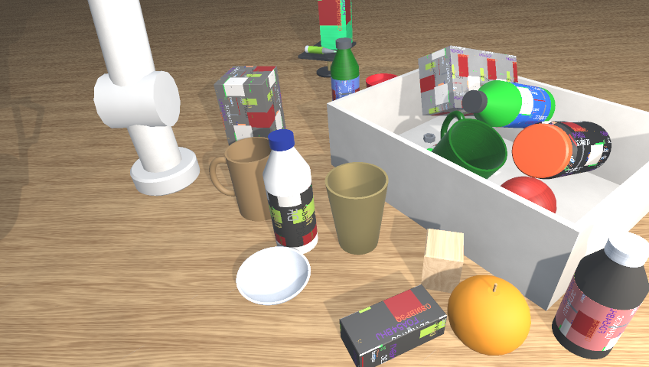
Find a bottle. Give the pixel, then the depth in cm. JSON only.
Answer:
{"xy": [510, 104], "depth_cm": 52.5}

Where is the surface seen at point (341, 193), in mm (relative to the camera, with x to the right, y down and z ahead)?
(23, 13, 530)

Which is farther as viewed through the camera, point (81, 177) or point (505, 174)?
point (81, 177)

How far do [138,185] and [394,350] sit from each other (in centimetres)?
49.7

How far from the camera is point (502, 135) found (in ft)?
2.403

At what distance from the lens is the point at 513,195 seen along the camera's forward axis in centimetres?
41.7

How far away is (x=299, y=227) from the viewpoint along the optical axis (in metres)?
0.506

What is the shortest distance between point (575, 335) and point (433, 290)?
14.5cm

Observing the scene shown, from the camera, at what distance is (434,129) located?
778mm

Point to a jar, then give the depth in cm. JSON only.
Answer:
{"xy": [560, 148], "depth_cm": 48.4}

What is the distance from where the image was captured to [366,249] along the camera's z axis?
1.707ft

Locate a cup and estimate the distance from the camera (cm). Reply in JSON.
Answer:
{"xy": [357, 212], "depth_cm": 46.9}

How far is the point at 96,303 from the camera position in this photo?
0.491m

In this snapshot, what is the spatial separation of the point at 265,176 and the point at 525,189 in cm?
32.6

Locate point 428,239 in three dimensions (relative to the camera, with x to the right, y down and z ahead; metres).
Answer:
(0.122, 0.066, 0.459)

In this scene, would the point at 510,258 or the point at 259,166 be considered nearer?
the point at 510,258

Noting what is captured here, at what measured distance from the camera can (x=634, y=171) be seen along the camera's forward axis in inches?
22.60

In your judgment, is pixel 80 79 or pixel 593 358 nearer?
pixel 593 358

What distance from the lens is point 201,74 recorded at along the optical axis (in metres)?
1.145

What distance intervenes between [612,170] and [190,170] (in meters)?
0.677

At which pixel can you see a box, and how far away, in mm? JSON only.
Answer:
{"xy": [459, 76], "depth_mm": 580}
